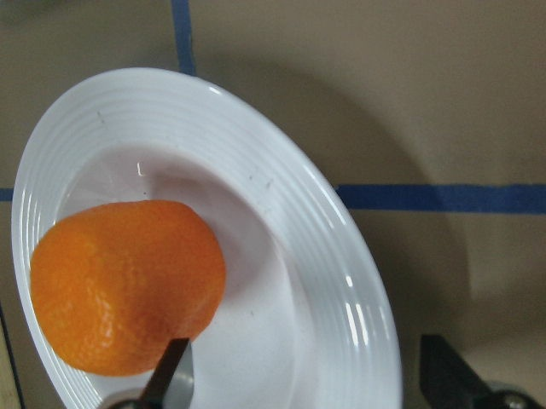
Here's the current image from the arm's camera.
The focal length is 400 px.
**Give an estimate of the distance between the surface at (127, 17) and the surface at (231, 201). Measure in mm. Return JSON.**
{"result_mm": 108}

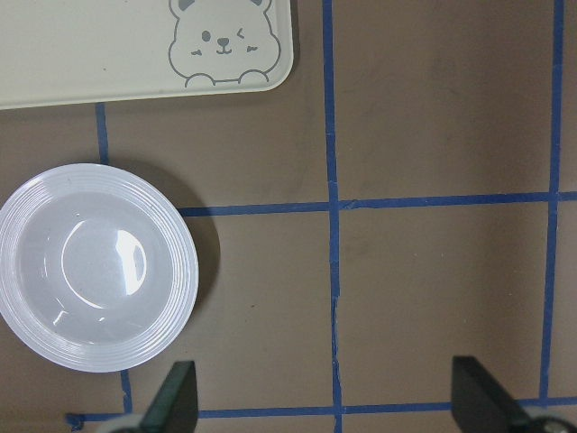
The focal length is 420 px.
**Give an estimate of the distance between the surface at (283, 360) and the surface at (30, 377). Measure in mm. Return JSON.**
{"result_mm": 299}

